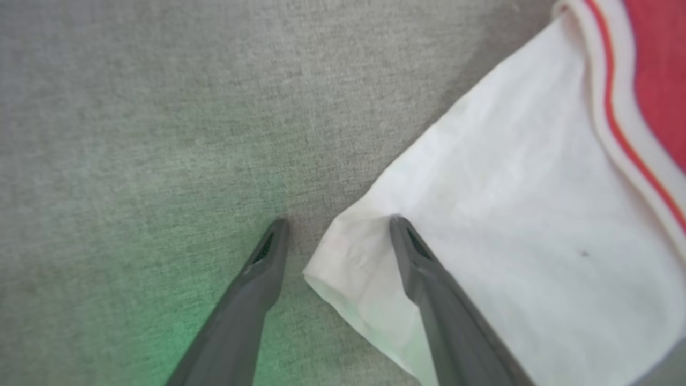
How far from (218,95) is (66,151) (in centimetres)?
5.6

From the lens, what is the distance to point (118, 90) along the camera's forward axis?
3.55 inches

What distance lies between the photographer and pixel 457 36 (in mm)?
110

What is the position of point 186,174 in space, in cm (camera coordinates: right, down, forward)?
(-5.6, -0.4, 9.5)

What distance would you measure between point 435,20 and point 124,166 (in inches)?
5.21

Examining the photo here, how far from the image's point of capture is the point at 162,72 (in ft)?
0.30

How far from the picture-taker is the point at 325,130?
0.341 ft

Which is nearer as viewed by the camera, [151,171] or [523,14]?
[151,171]

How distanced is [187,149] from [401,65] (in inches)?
3.51

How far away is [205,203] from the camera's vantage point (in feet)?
0.31

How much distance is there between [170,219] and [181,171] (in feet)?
0.06

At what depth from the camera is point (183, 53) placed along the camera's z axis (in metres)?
0.09

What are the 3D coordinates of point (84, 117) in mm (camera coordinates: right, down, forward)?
(-91, -24, 88)

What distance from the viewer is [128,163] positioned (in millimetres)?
91

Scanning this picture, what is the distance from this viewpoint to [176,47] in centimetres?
9.2

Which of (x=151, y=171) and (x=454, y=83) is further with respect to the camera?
(x=454, y=83)

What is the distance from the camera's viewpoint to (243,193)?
99mm

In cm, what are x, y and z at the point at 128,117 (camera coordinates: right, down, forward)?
(-7.6, -2.5, 9.1)

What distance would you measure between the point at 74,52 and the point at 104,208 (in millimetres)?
56

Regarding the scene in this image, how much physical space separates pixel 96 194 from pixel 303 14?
99mm
